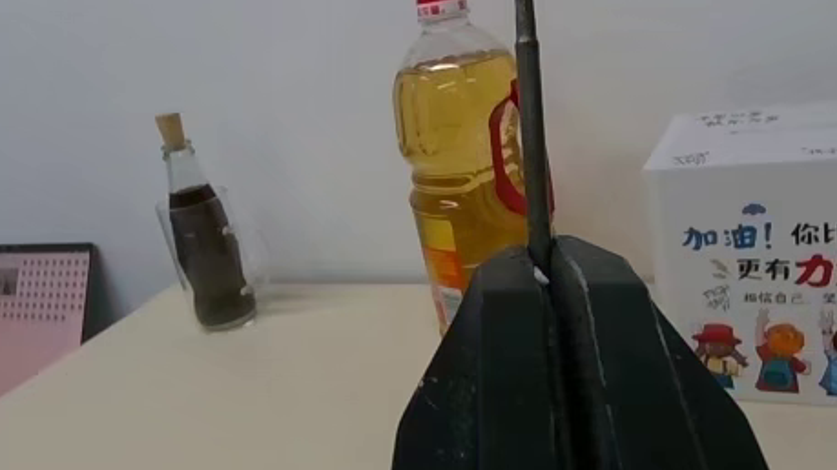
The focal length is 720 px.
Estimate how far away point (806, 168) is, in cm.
36.5
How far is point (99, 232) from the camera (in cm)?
84.2
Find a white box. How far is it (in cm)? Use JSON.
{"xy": [826, 232], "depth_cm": 37.3}
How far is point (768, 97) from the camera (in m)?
0.51
